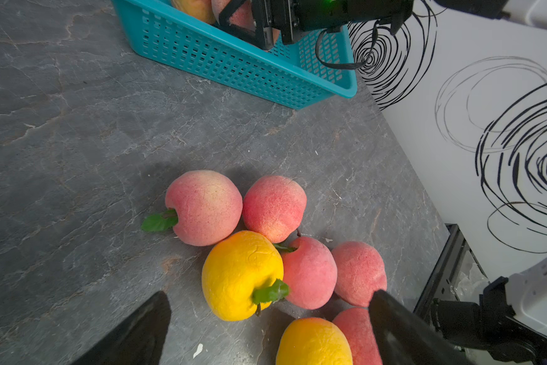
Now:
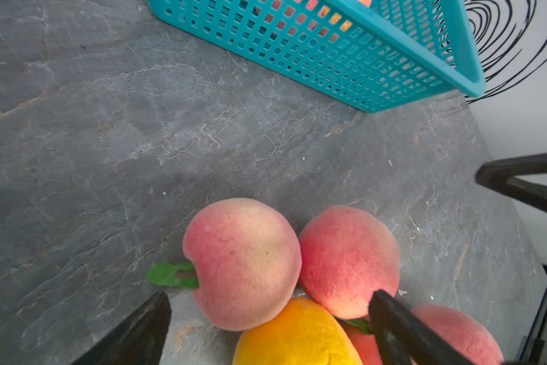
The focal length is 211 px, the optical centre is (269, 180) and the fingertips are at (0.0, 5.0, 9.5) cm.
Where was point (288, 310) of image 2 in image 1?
[235, 233]
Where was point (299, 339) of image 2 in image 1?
[240, 242]
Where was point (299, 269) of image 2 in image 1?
[241, 211]
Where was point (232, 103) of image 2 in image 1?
[193, 115]
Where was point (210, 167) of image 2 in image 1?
[180, 158]
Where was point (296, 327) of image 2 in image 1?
[239, 238]
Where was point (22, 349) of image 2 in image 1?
[64, 269]
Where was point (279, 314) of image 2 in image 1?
[230, 235]
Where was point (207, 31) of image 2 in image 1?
[173, 62]
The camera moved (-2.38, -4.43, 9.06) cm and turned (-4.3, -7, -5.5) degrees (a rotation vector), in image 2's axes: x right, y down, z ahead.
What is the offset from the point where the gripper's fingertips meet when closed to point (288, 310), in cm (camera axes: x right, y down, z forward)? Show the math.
In image 1: (235, 233)
Lens distortion: small
With the camera's turn undone = (235, 233) rotated by (4.3, 7, 5.5) degrees = (257, 214)
Disparity in y = 214 - 310 = -96 px
Pixels from centre = 214 - 180 = 34 px
Depth = (focal length × move down - pixels from centre × move ahead) / disparity = (211 × (-4.43) - 34 × 9.06) / (-96) = (-934.73 - 308.04) / (-96) = -1242.77 / (-96) = 12.9 cm
Right of the camera ≈ 1.2 cm
Down from the camera ≈ 7.5 cm
Offset = (right, down, depth) - fingertips = (1.2, 7.5, 12.9) - (0.0, 5.0, 9.5) = (1.2, 2.5, 3.4) cm
Between the fingers? no
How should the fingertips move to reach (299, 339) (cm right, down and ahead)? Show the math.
In image 1: (240, 242)
Lens distortion: small
With the camera's turn undone = (240, 242) rotated by (4.3, 7, 5.5) degrees = (261, 223)
Disparity in y = 223 - 339 = -116 px
Pixels from centre = 223 - 180 = 43 px
Depth = (focal length × move down - pixels from centre × move ahead) / disparity = (211 × (-4.43) - 43 × 9.06) / (-116) = (-934.73 - 389.58) / (-116) = -1324.31 / (-116) = 11.4 cm
Right of the camera ≈ 1.7 cm
Down from the camera ≈ 8.1 cm
Offset = (right, down, depth) - fingertips = (1.7, 8.1, 11.4) - (0.0, 5.0, 9.5) = (1.7, 3.1, 1.9) cm
Between the fingers? no
